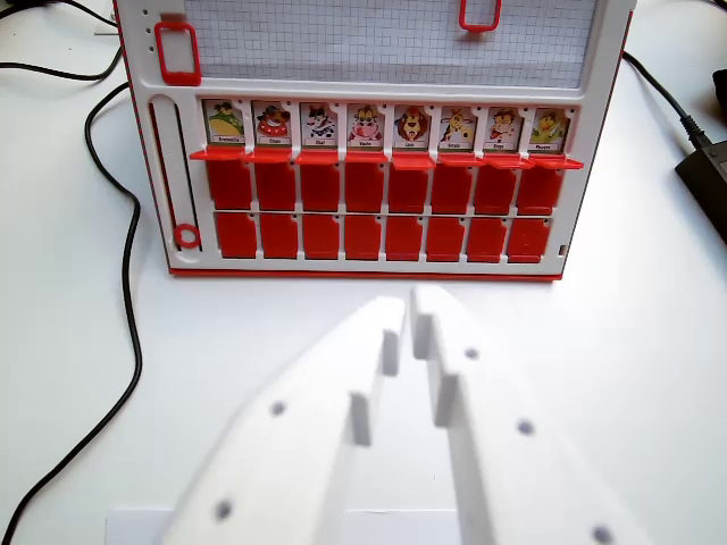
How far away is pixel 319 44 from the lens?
0.803 ft

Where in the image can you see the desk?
(636,295)

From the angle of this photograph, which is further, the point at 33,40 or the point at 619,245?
the point at 33,40

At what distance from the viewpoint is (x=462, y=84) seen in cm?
25.8

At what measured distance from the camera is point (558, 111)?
26.9 centimetres

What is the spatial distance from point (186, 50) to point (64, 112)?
0.698ft

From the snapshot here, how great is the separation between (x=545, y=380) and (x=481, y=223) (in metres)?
0.13

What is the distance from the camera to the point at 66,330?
0.30 meters

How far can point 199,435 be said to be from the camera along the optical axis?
0.899ft

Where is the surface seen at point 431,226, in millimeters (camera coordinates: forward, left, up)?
(296, -50, 24)

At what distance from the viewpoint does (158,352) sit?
0.963 feet

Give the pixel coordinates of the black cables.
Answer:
(127, 284)

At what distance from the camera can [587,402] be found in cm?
29.1

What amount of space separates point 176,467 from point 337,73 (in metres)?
0.28

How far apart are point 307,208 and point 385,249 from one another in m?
0.07

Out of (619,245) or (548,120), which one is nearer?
(548,120)

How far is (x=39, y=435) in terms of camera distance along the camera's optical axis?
271mm

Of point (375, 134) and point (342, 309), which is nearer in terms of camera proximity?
point (375, 134)

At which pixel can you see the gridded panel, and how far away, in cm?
(386, 39), 24.5 cm

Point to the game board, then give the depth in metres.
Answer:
(375, 136), 0.274 metres

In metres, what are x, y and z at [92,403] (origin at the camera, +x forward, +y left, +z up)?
(0.279, 0.193, -0.104)
